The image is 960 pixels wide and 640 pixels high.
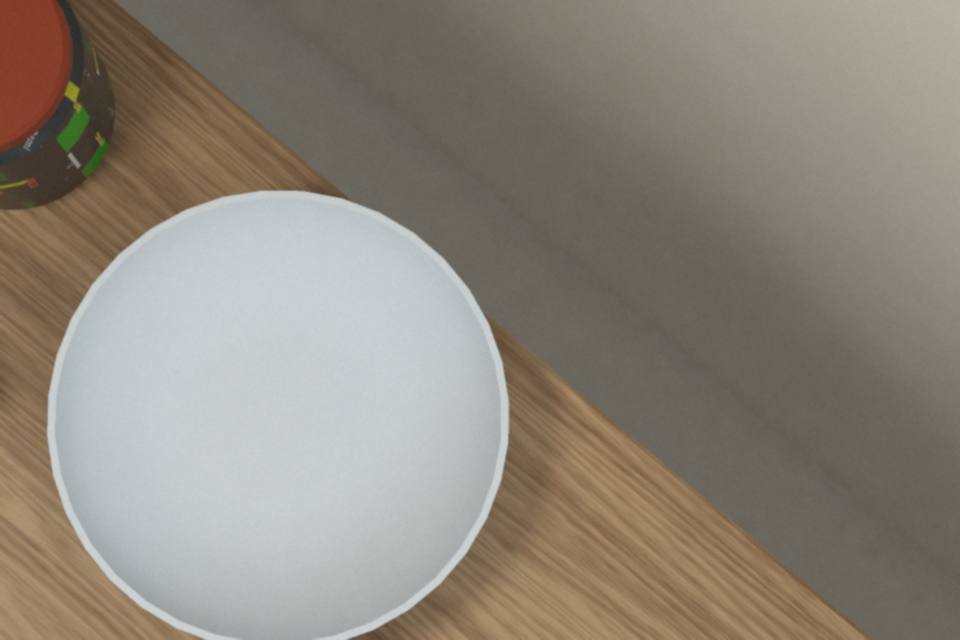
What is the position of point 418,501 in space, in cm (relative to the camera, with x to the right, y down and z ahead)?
(-2.6, 7.6, 106.5)

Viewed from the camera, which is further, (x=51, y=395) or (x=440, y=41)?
(x=440, y=41)

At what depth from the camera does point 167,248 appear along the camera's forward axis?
1.053 m

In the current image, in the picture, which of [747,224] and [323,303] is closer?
[323,303]

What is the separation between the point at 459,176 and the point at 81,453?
0.914 meters

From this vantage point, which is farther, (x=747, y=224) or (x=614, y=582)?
(x=747, y=224)

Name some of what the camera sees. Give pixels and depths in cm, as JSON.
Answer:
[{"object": "bowl", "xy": [278, 419], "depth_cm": 107.6}]

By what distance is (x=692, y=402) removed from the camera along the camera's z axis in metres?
1.920

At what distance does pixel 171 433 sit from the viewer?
1073 mm

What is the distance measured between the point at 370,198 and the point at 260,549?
88.3 cm

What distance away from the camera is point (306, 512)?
3.517 ft

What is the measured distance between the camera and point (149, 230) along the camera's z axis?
1.040 m

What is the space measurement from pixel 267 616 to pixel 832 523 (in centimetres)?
93.7

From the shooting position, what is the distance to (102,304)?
41.18 inches

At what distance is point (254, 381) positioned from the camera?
1.077 metres

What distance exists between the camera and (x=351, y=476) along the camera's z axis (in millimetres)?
1074

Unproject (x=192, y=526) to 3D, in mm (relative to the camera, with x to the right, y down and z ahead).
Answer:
(-120, 86, 1066)

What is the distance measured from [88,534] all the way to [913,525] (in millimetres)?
932
